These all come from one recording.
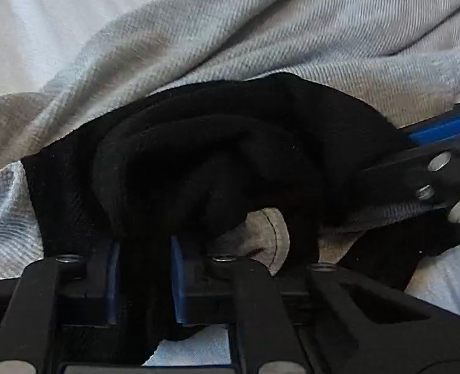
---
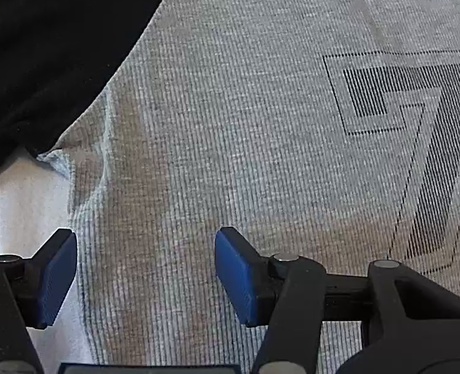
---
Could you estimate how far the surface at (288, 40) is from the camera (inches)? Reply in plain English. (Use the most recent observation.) Somewhere near 9.2 inches.
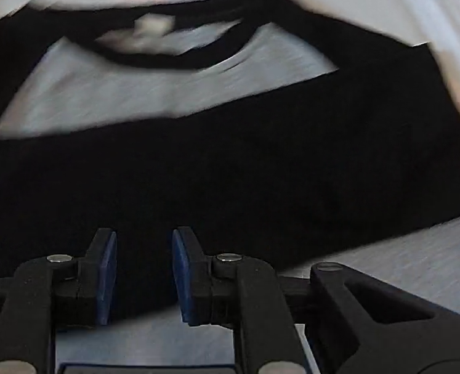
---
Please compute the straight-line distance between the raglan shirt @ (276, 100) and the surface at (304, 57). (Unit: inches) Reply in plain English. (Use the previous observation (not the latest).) Estimated: 1.3 inches.
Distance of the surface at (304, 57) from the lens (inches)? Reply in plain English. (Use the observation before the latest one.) The surface at (304, 57) sits about 9.1 inches away.
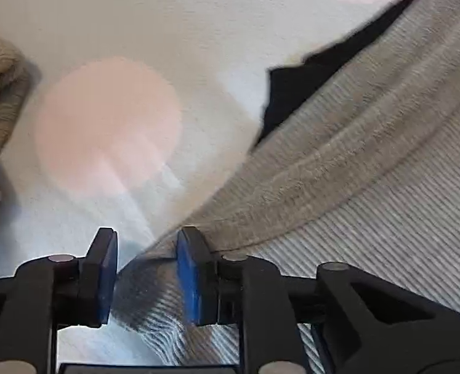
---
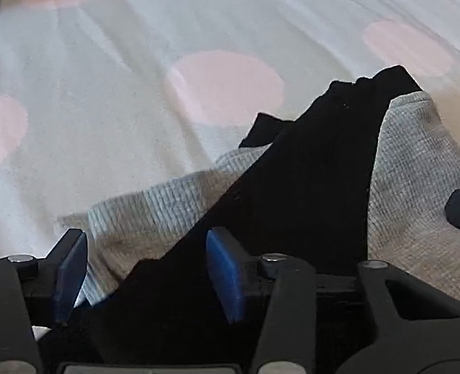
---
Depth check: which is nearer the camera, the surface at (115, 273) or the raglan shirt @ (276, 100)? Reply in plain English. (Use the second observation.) Going with the surface at (115, 273).
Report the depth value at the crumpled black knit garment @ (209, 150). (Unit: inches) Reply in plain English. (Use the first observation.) Maybe 5.8 inches.
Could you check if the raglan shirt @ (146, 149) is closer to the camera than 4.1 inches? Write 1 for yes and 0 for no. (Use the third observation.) 0
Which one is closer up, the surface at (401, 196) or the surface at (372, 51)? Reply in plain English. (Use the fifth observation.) The surface at (401, 196), it seems.
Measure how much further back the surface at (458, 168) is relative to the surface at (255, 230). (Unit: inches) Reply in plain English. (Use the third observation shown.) It's 2.2 inches farther away.
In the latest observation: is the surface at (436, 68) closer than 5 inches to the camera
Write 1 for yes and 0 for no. 0
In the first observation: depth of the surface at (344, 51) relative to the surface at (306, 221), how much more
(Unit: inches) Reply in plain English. Roughly 3.5 inches.
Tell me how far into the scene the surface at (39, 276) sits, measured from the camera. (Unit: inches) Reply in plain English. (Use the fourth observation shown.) Roughly 3.6 inches.
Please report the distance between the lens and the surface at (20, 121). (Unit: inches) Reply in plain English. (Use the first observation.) 7.8 inches or so.
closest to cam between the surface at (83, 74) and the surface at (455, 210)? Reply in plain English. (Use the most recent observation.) The surface at (455, 210) is closest.
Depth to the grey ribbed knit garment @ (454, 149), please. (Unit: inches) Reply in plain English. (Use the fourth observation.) Roughly 6.0 inches.
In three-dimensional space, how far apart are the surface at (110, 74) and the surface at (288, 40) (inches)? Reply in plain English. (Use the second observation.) About 3.7 inches, straight-line.
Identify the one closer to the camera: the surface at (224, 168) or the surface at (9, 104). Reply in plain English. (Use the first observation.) The closer one is the surface at (224, 168).
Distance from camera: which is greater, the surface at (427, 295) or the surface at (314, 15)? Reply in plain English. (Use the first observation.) The farther one is the surface at (314, 15).
